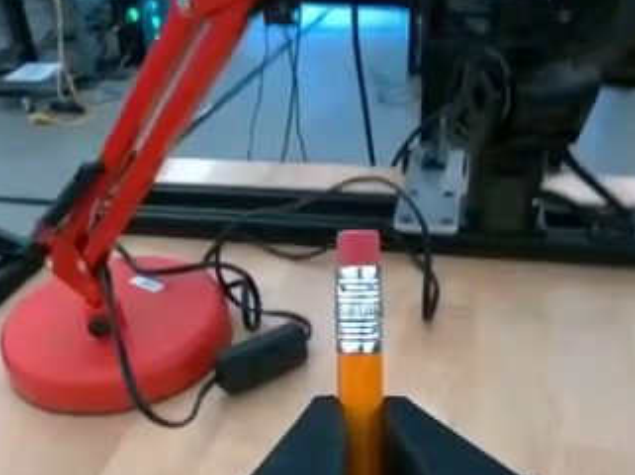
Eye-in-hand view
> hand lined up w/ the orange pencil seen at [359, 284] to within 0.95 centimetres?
no
